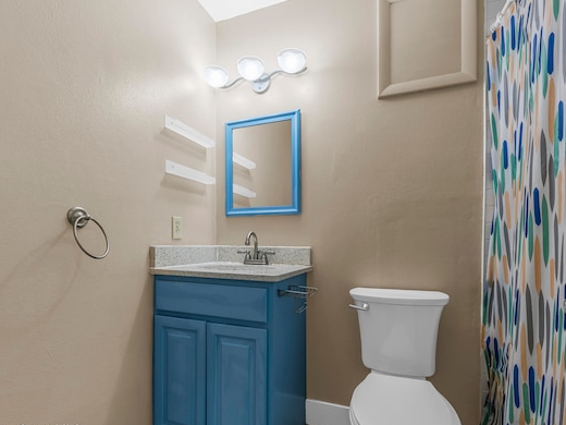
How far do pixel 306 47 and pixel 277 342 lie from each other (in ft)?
5.28

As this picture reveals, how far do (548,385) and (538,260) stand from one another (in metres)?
0.35

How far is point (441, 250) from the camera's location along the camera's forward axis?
4.97 feet

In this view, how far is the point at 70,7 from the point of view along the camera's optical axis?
116cm

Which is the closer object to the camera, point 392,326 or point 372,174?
point 392,326

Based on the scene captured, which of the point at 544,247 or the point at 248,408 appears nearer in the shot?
the point at 544,247

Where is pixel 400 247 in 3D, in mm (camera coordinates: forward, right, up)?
(1584, 594, -180)

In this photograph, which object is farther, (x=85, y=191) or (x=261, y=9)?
(x=261, y=9)

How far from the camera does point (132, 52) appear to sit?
1.43m

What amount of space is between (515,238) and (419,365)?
666 mm

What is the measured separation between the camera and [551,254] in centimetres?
87

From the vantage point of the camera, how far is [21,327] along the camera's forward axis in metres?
0.98

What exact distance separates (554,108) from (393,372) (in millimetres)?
1163

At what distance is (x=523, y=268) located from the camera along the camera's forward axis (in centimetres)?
105

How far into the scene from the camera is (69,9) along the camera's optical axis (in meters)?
1.16

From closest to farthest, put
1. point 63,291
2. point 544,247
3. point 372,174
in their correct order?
point 544,247, point 63,291, point 372,174

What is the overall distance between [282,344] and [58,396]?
33.4 inches

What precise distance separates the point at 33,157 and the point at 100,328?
27.0 inches

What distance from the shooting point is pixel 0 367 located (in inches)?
36.6

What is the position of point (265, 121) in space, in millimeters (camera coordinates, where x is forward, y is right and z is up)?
(1893, -109, 547)

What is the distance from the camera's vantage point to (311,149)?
5.90 ft

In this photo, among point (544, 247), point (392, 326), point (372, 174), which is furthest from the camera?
point (372, 174)

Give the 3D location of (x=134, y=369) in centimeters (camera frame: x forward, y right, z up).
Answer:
(139, -67, -71)
